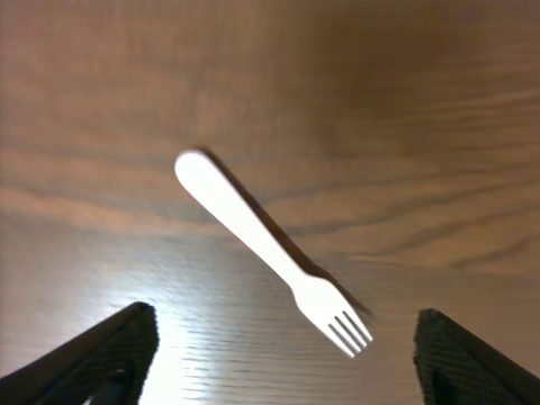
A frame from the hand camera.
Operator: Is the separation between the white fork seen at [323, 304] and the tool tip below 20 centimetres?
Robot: Yep
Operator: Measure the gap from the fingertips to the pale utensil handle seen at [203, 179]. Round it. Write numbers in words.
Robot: Fifteen centimetres
